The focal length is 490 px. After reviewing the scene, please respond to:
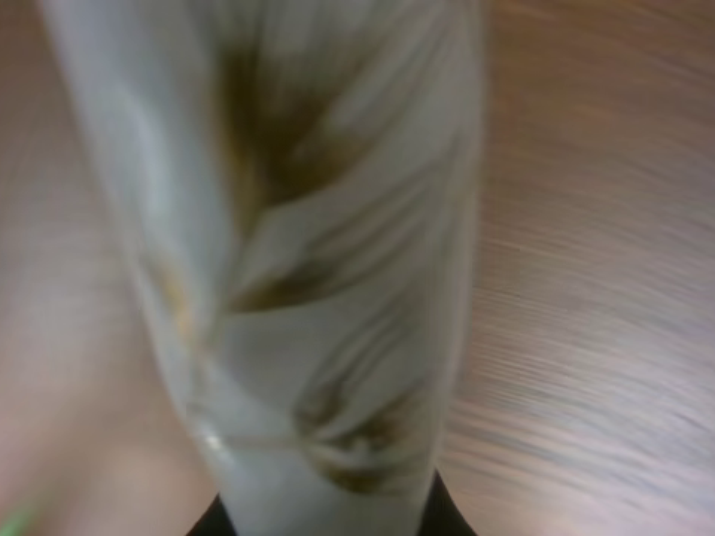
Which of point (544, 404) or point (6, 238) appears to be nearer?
point (544, 404)

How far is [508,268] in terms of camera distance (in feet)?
0.54

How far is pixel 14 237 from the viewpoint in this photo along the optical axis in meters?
0.23

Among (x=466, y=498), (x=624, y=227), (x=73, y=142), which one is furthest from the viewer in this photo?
(x=466, y=498)

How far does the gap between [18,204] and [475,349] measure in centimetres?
21.5

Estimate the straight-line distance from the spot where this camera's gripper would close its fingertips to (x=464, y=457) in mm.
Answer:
133

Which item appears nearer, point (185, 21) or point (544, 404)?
point (185, 21)

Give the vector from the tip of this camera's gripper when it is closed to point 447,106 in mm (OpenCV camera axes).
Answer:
(33, -82, 49)

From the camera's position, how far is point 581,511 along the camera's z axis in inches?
8.00

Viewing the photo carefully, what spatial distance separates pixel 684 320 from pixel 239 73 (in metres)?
0.16

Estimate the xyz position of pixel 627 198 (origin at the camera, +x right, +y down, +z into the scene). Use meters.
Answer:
(0.078, -0.020, 0.145)

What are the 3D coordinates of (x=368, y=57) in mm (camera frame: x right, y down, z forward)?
(3, -62, 143)

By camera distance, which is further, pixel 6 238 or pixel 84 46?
pixel 6 238

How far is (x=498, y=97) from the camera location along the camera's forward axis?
14.1 centimetres

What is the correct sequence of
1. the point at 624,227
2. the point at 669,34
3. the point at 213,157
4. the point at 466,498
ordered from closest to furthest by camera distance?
the point at 669,34
the point at 624,227
the point at 213,157
the point at 466,498

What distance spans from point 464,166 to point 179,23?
103 millimetres

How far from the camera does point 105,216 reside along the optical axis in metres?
0.20

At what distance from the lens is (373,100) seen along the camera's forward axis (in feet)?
0.49

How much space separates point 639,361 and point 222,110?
0.16 meters

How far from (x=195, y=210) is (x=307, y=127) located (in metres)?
0.06

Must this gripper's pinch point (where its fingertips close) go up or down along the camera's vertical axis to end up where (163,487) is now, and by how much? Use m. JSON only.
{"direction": "down", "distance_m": 0.101}

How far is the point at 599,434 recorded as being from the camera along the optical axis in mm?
183

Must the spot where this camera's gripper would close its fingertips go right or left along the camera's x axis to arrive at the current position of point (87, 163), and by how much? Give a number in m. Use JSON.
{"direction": "left", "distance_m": 0.106}

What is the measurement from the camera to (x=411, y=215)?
0.16 meters

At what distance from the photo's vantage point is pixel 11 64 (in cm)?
18.1

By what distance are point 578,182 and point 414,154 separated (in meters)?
0.05

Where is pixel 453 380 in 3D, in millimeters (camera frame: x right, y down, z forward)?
(37, 44, 190)
